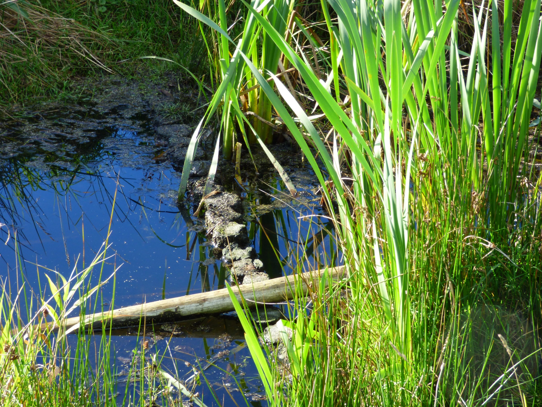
(1) Let me know the depth of the fallen log located at (203, 300).
Solution: 3.35 meters
(2) Measure the fallen log located at (203, 300) to point (482, 281), straight line.
Solution: 1.32 meters
(3) Give me the depth of point (475, 266).
Solution: 2.55 meters
(4) what is distance of point (482, 281) to the camera
Solution: 2.58 meters
(5) Can you tell how far point (278, 211) is from the camera?
Solution: 4.35 meters
(6) What's the depth of point (434, 180) in this frame?
Solution: 2.62 meters
